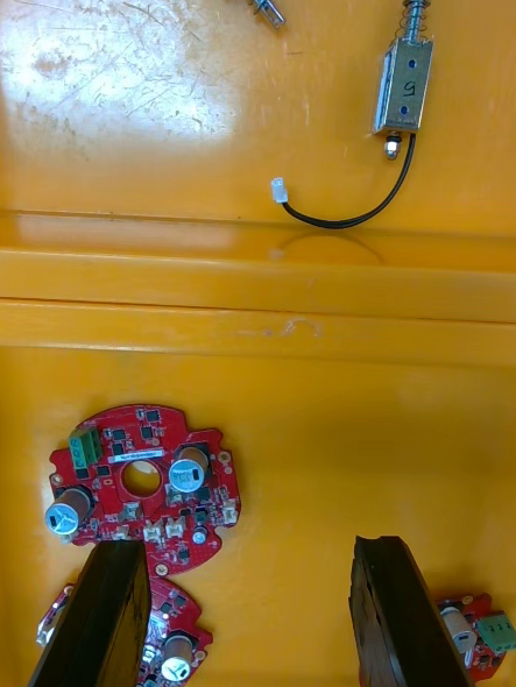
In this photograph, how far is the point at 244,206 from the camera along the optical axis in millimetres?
188

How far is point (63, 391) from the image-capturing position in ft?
0.706

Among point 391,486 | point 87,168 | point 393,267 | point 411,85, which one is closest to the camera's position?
point 393,267

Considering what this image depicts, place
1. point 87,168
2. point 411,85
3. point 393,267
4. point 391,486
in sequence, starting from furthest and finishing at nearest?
1. point 391,486
2. point 87,168
3. point 411,85
4. point 393,267

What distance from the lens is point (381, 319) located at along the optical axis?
13.7cm

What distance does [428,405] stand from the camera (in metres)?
0.217

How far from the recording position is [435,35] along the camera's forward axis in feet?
0.548

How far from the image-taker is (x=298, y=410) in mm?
218

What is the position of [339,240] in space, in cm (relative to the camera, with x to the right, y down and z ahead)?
(3.2, -4.0, 17.9)

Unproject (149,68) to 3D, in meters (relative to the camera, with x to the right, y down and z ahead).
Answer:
(-0.041, -0.105, 0.171)

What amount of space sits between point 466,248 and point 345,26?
0.309 feet

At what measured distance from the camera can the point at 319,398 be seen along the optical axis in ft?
0.707

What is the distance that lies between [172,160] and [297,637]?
0.872 feet

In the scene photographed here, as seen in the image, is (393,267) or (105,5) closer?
(393,267)

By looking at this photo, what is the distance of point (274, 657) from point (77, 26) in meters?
0.332

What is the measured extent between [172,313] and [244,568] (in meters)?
0.175

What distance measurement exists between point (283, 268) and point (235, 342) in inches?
1.05

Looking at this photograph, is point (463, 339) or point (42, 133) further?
point (42, 133)

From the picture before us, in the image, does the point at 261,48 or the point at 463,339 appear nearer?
the point at 463,339

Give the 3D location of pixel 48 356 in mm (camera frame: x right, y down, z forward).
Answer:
(-97, 6, 209)

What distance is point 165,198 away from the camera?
0.187m

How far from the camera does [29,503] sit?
0.775ft

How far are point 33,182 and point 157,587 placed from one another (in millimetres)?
214
